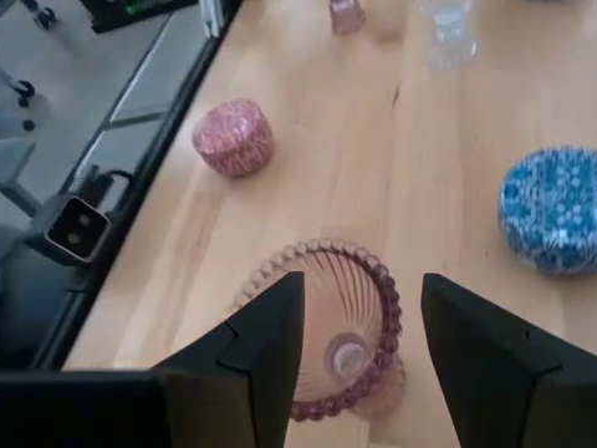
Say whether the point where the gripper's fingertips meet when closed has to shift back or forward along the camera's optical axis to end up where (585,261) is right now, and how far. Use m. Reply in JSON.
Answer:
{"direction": "forward", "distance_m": 0.069}

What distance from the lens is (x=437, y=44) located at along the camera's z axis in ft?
1.09

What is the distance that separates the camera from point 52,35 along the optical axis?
3731 millimetres

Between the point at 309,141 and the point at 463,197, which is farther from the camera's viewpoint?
the point at 309,141

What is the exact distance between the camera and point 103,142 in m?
2.26

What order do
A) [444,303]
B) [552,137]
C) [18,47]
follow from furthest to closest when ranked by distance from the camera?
[18,47] > [552,137] > [444,303]

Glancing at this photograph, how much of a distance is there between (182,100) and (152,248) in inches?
7.66

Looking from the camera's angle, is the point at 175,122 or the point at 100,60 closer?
the point at 175,122

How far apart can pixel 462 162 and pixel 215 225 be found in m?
0.19

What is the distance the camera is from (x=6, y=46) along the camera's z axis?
11.584ft

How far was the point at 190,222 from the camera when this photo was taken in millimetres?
340

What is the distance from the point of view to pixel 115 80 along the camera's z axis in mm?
2661

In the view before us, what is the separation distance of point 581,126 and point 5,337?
75.4 cm

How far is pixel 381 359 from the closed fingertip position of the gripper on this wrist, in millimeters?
36

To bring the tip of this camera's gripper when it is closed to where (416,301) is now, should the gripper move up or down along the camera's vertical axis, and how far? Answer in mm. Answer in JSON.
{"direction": "down", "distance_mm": 26}

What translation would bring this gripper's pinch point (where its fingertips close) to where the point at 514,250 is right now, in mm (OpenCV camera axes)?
(94, -4, 94)

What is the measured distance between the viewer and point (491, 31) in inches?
12.85

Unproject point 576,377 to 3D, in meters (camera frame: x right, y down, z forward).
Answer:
(0.039, 0.022, 0.053)

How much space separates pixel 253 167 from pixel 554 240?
227mm

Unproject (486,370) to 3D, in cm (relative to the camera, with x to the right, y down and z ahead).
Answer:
(3.3, 2.6, 6.9)

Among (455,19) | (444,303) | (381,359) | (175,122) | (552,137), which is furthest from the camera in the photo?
(175,122)

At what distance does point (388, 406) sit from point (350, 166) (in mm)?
171

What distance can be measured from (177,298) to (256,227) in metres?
0.08

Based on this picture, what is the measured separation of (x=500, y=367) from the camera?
0.212 ft

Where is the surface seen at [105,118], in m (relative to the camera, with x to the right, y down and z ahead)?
(-1.106, -0.606, 2.400)

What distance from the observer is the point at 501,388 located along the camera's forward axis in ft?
0.21

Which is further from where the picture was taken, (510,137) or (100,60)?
(100,60)
